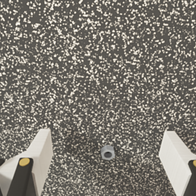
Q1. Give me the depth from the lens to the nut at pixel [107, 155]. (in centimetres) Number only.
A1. 13.4

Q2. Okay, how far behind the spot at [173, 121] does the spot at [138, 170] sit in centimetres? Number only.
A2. 2.1

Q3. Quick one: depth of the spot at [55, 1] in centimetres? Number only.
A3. 9.0

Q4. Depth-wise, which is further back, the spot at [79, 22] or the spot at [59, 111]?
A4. spot at [59, 111]

